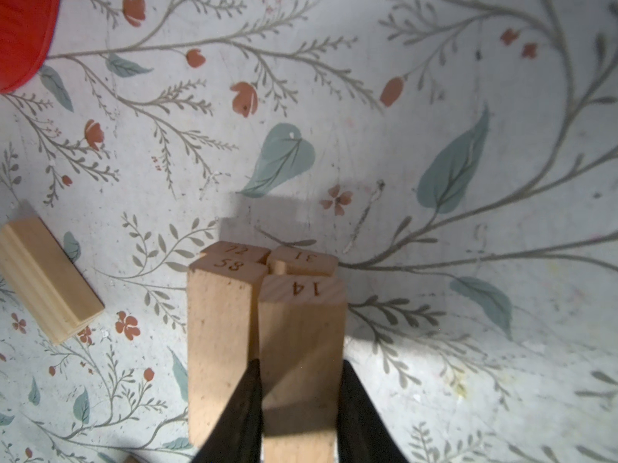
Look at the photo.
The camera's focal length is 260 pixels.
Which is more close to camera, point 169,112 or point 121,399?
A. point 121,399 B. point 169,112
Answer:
B
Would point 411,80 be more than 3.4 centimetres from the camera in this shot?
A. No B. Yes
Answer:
B
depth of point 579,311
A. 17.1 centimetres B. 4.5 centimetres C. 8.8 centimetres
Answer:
C
